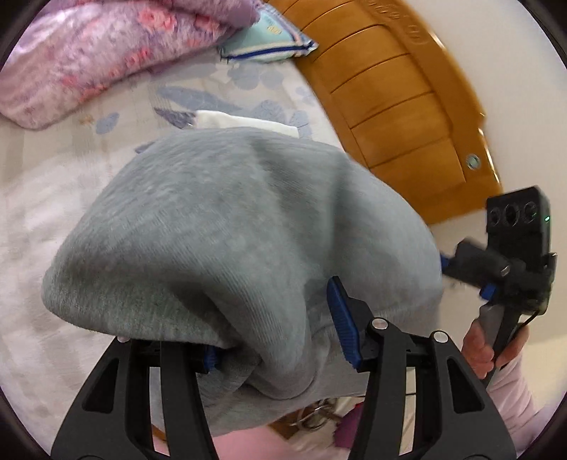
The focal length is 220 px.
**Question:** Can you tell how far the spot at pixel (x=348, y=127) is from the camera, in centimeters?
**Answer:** 80

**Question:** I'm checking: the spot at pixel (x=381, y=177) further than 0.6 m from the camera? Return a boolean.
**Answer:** True

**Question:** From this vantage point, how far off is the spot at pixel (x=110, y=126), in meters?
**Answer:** 0.35

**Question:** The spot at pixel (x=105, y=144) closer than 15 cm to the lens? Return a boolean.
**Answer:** False

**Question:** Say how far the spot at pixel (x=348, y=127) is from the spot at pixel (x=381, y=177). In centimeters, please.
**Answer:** 24

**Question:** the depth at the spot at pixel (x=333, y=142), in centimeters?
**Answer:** 82

